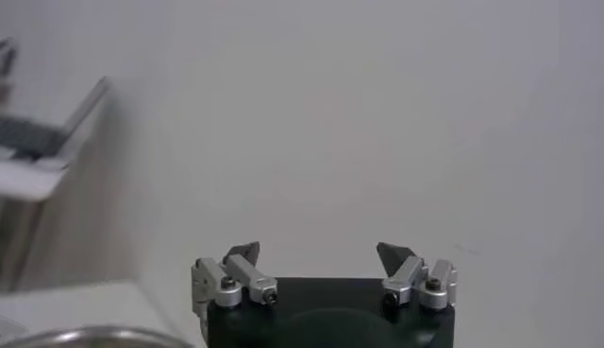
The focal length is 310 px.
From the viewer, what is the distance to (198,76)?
2.597ft

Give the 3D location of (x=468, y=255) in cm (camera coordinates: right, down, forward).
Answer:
(21.2, 10.4, 39.9)

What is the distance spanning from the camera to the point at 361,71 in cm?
52.6

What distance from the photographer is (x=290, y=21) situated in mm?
637

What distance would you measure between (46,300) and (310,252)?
557mm

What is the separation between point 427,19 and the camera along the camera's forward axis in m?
0.469

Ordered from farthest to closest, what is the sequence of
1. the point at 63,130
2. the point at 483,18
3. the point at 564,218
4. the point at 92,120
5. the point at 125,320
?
the point at 92,120, the point at 63,130, the point at 125,320, the point at 483,18, the point at 564,218

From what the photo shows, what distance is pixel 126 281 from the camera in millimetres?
776

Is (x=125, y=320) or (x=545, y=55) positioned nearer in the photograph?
(x=545, y=55)

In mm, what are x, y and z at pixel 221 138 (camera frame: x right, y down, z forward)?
(-198, -86, 726)

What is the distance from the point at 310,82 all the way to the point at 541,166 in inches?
15.30

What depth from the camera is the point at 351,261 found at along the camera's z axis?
493mm

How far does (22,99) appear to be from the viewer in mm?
1086

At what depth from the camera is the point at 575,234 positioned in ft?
1.115

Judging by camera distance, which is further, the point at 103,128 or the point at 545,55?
the point at 103,128

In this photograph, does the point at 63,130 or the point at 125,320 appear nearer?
the point at 125,320

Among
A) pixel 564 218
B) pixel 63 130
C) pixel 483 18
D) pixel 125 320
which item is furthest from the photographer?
pixel 63 130

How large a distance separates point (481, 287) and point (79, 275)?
120.4 centimetres

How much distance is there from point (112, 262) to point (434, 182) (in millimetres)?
954

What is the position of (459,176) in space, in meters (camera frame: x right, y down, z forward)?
(0.208, 0.001, 0.417)

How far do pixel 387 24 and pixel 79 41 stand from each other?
3.457 feet

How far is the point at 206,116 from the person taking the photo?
765mm

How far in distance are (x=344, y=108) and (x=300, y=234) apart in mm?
236
